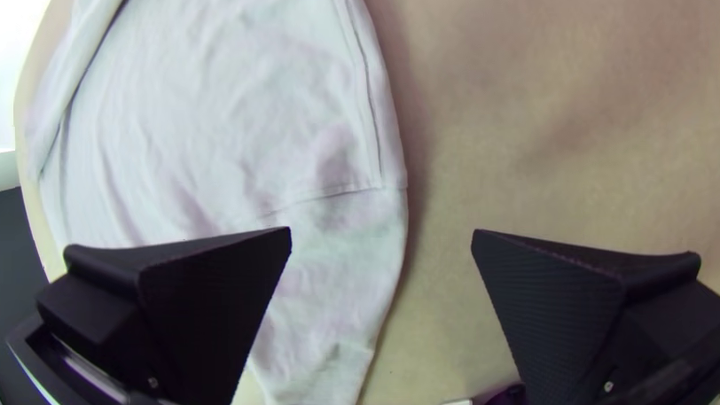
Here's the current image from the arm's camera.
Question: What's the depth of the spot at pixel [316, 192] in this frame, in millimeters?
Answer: 158

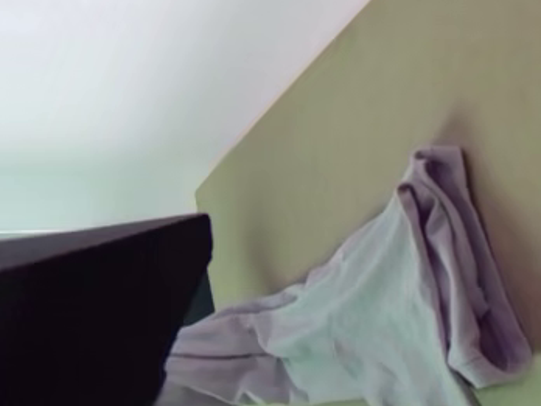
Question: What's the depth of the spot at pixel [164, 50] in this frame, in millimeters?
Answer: 545

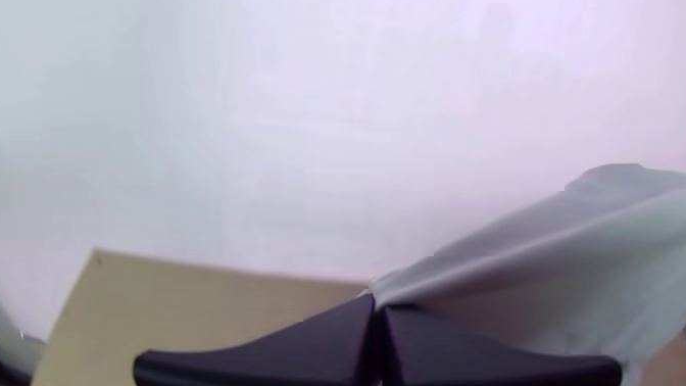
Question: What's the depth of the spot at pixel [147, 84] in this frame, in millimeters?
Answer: 364

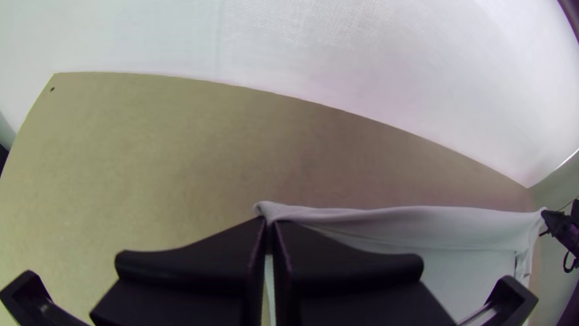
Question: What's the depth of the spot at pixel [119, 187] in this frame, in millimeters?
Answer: 116

